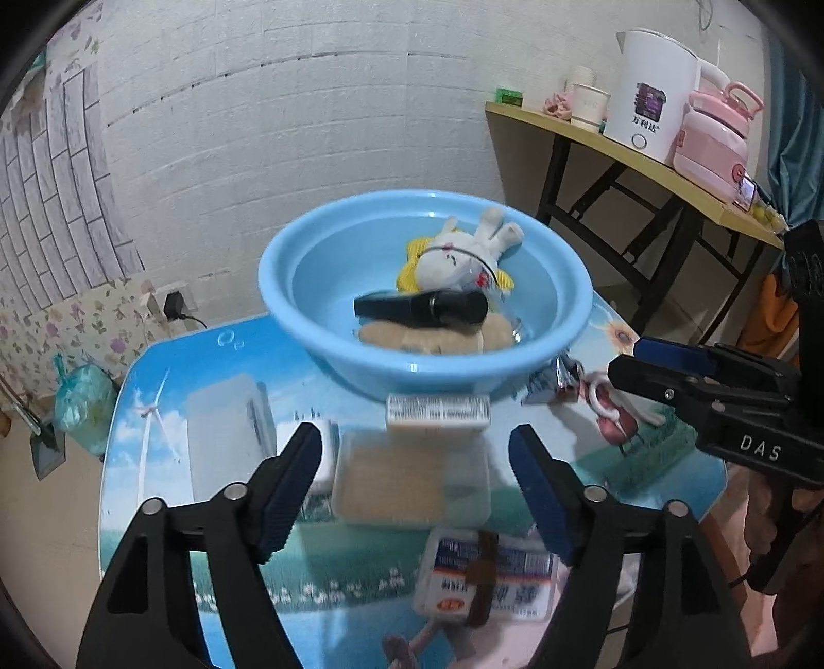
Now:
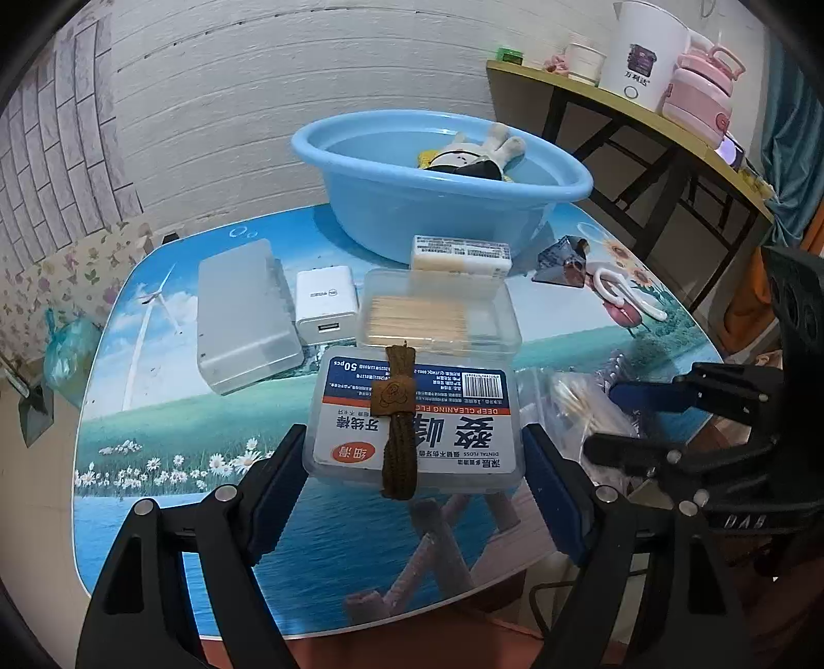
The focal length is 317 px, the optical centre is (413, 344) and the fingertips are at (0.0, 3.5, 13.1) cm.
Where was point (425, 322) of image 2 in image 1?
[401, 482]
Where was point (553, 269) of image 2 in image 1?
[544, 393]
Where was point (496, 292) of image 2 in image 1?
[474, 446]
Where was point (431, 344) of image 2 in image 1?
[405, 506]
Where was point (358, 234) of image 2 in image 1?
[338, 369]
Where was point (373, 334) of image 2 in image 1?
[349, 499]
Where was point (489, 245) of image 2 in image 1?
[468, 400]
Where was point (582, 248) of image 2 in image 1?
[576, 369]
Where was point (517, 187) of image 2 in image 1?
[493, 364]
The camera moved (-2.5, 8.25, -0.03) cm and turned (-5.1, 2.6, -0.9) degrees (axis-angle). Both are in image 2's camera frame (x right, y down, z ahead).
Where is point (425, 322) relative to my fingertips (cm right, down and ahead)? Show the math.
Match in image 1: (401, 482)
Lens distortion: small
Without the rotation = (401, 482) rotated by (5.1, -2.6, 0.9) degrees = (385, 450)
Parallax in y = 450 - 322 = 128 px
Pixels from centre = 450 - 344 = 106 px
Depth = (focal length * move down - pixels from centre * move ahead) / parallax = (317 * 8.25 - 106 * (-0.03)) / 128 = (2615.25 - (-3.18)) / 128 = 2618.43 / 128 = 20.5 cm
Right of the camera = (x - centre x) * depth / focal length = (425 - 413) * 20.5 / 317 = 0.8 cm
Down from the camera = (y - centre y) * depth / focal length = (322 - 344) * 20.5 / 317 = -1.4 cm
From the fingertips = (right, down, depth) - fingertips = (0.8, -1.4, 20.5) - (0.0, 3.5, 13.1) = (0.8, -4.9, 7.4) cm
Would closing now pinch that exact spot? no
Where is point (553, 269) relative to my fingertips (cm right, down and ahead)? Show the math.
Match in image 1: (544, 393)
Lens distortion: too large to triangulate
Depth: about 24.4 cm
Right of the camera: about 11.9 cm
Down from the camera: about -6.3 cm
From the fingertips = (right, down, depth) - fingertips = (11.9, -6.3, 24.4) - (0.0, 3.5, 13.1) = (11.9, -9.8, 11.3) cm
Would closing now pinch that exact spot? no
